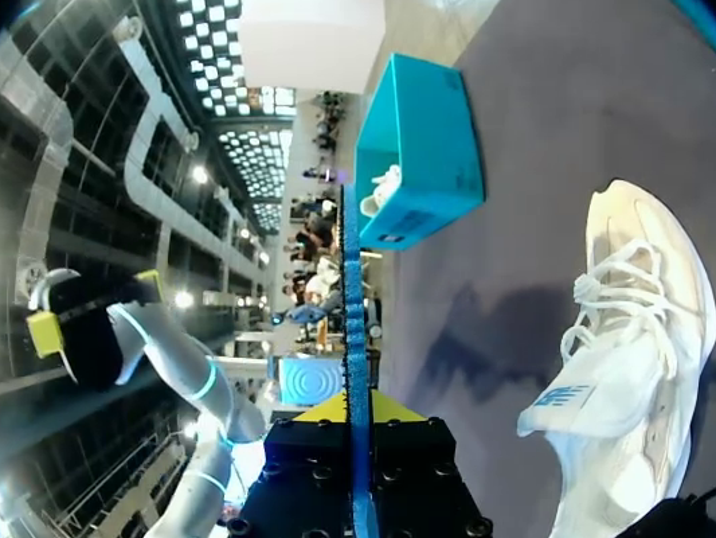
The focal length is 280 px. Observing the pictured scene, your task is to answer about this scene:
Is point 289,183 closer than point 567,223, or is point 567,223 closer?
point 567,223

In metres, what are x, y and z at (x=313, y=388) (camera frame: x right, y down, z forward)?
(-0.539, 1.426, 3.164)

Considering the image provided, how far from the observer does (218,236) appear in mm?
7527

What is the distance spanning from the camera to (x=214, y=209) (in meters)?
7.47

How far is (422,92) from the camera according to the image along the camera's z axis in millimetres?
401

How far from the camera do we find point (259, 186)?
754.1cm

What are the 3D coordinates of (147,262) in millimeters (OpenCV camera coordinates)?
(-4651, -216, 4980)

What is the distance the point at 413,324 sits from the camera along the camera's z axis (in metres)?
0.66

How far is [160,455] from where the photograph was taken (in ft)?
14.27

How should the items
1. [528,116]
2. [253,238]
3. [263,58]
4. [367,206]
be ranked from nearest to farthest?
[528,116] < [367,206] < [263,58] < [253,238]

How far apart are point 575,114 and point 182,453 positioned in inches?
332.41

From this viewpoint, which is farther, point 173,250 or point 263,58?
point 173,250

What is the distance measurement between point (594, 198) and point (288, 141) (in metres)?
7.96

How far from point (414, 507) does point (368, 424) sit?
0.04m

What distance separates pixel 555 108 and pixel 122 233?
626.8 cm

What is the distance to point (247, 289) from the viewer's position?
25.034 feet

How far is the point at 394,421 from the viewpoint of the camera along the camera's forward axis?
84mm
